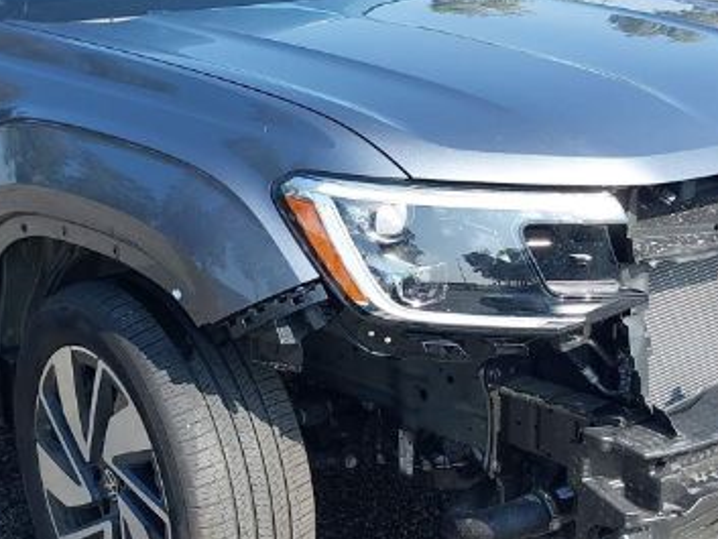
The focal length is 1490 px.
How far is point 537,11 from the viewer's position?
351 cm

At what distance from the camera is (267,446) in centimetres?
279

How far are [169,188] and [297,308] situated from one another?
1.19 ft

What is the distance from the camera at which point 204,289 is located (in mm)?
2625

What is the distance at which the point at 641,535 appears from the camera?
257 cm

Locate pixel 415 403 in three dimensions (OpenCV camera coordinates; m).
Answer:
(0.10, 0.24, 2.71)

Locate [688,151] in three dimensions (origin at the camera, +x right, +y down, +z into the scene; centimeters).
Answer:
(58, -21, 271)

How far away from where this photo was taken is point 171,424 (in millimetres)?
2745

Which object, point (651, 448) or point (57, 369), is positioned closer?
point (651, 448)

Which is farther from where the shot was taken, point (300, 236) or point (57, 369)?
point (57, 369)

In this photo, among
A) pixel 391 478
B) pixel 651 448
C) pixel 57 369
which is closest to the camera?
pixel 651 448

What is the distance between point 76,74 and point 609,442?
1.29 metres

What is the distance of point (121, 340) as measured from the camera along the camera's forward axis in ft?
9.22

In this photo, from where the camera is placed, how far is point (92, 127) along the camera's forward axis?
9.44 ft

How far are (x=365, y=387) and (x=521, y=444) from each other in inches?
12.8

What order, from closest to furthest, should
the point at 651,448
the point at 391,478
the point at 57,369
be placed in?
the point at 651,448
the point at 57,369
the point at 391,478

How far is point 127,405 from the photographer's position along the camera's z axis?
292 centimetres

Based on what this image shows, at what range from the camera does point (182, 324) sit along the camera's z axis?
2.85 m

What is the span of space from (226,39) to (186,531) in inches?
40.5

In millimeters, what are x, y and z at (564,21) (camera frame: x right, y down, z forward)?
(461, -561, 3398)

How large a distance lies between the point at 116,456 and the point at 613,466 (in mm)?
1009

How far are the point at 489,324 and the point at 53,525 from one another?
1.25 m

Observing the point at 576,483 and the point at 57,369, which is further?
the point at 57,369
